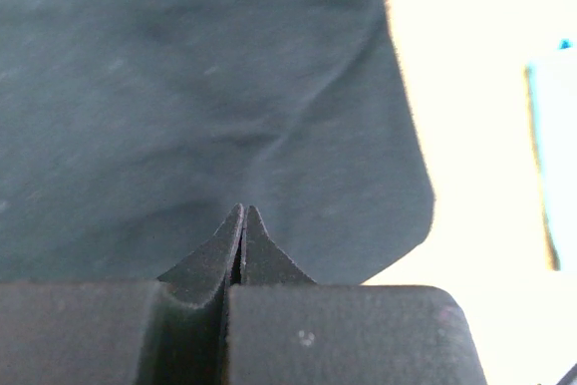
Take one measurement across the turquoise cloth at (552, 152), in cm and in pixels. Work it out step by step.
True span ≈ 15.9 cm
Opposite edges: (552, 52), (552, 237)
Apparent span = 237 - 52 = 185 px
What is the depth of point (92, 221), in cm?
17.2
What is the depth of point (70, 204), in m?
0.167
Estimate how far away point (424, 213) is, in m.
0.271
